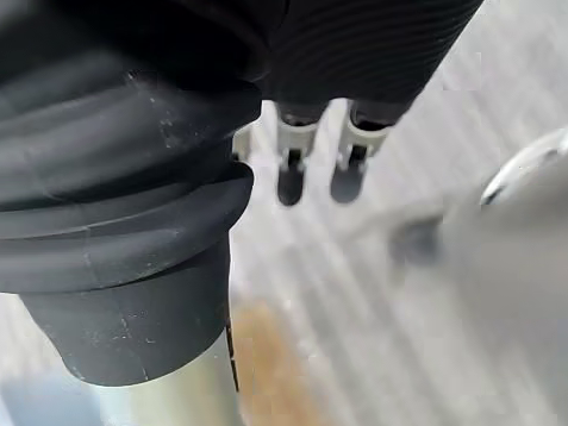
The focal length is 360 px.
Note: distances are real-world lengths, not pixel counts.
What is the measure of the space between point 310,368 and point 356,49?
0.57 metres

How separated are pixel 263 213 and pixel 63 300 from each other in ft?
1.89

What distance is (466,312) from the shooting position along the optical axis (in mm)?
528

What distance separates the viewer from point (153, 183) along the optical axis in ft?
0.17

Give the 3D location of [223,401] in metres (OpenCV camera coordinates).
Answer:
(-0.014, 0.043, 0.079)

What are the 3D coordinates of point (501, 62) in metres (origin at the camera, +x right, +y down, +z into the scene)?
(0.290, -0.201, 0.540)

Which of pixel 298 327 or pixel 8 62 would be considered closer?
pixel 8 62

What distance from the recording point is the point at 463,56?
55.6 cm

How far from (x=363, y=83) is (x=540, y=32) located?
1.808ft

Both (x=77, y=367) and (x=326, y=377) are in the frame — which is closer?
(x=77, y=367)

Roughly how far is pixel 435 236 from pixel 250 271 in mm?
296

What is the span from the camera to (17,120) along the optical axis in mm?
44

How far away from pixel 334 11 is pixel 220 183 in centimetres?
4.5

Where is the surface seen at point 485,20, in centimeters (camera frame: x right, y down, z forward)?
(27.2, -26.2, 55.0)

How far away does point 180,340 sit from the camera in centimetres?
6.6

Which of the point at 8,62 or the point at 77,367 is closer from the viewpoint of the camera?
the point at 8,62

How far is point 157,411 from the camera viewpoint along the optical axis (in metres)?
0.07

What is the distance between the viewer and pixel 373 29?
0.09 m

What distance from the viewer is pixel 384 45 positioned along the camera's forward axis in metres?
0.10

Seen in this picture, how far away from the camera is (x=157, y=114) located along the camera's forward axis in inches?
1.93

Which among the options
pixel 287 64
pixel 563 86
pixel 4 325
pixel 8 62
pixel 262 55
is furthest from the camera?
pixel 4 325

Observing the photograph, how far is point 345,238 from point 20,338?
85.9 cm

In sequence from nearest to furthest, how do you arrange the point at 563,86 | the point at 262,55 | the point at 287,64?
the point at 262,55 → the point at 287,64 → the point at 563,86
